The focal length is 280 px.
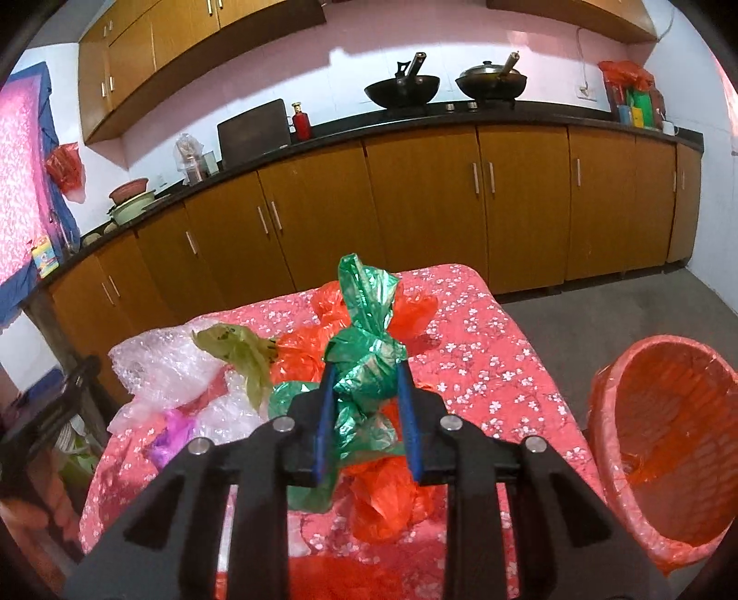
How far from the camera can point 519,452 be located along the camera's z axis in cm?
6.5

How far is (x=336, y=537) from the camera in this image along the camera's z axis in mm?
150

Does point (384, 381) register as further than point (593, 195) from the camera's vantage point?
No

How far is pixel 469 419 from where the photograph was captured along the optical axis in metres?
0.214

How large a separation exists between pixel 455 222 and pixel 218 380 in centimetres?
87.3

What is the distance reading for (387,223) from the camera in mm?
952

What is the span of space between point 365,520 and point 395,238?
3.048ft

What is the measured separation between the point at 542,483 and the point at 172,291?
1512 millimetres

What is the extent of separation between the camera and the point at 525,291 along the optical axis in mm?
1139

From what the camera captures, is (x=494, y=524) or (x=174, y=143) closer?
(x=494, y=524)

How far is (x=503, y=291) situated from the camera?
3.499ft

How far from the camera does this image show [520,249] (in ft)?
3.159

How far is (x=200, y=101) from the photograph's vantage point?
114.5 centimetres

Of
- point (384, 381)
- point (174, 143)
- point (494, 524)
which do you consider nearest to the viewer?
point (494, 524)

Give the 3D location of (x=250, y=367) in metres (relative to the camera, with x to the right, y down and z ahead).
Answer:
(-0.093, 0.051, 0.208)

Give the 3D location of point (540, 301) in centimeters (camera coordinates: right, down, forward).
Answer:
(74.7, -0.4, 106.3)

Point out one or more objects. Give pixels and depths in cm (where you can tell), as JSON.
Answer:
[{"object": "orange-red plastic basket", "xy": [664, 443]}, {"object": "red flowered cloth", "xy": [485, 369], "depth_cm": 25.5}, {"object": "knotted green plastic bag", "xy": [365, 342], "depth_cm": 12.4}]

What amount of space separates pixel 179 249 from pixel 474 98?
144.7 cm
